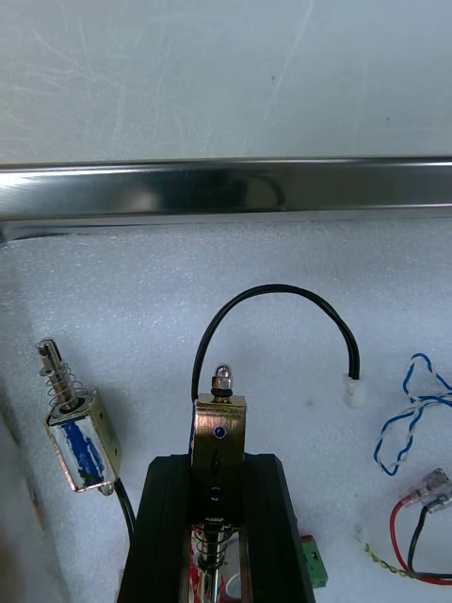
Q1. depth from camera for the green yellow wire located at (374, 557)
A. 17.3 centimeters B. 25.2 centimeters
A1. A.

